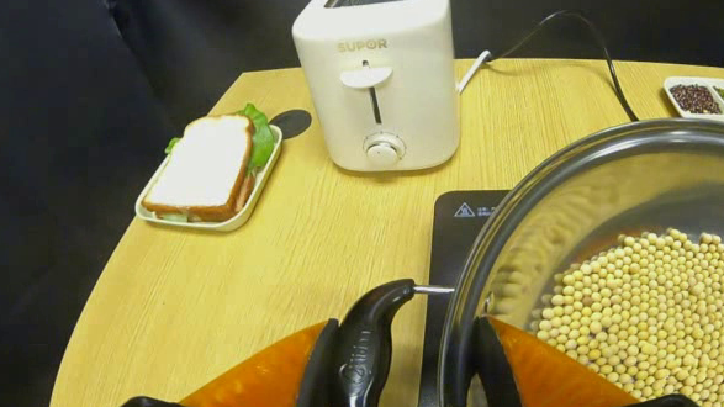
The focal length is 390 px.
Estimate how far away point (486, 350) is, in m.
0.115
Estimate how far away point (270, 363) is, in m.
0.104
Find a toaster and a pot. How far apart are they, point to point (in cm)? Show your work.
Toaster: pixel (370, 28), depth ≈ 25.8 cm
Pot: pixel (688, 176), depth ≈ 19.9 cm
Difference in the image plane ≈ 22.8 cm
Depth difference = 25.8 − 19.9 = 5.9 cm
Straight-line distance = √(difference in the image plane² + depth difference²) = √(22.8² + 5.9²) = 23.6 cm
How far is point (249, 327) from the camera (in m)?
0.245
